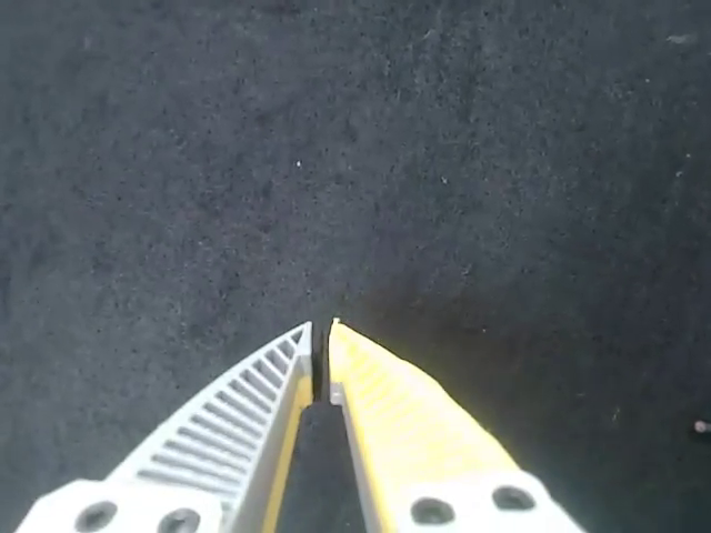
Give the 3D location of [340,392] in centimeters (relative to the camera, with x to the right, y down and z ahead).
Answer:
(-0.1, 3.0, 11.3)

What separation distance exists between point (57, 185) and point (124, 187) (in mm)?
22

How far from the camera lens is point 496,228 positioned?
15.3 cm

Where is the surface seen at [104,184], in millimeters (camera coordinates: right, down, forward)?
(-75, -23, 159)

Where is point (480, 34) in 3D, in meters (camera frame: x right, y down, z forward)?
(0.042, -0.069, 0.155)

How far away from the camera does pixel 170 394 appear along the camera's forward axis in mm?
156

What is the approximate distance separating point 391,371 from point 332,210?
0.201 ft

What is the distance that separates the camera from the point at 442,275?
15.3 centimetres

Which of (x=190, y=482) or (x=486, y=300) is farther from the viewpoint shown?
(x=486, y=300)

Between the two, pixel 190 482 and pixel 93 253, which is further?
pixel 93 253

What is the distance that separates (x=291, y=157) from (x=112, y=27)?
71mm

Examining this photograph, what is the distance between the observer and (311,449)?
0.153 m

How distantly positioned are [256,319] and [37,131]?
0.092 metres

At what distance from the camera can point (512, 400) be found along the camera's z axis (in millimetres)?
151

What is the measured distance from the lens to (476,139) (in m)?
0.154

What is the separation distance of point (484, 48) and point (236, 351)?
0.120 m

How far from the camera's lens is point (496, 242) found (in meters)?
0.153

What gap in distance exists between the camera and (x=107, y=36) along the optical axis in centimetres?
16.0

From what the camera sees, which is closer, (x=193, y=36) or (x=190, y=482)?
(x=190, y=482)

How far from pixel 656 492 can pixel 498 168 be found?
0.350 ft

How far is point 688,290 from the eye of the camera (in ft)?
0.493
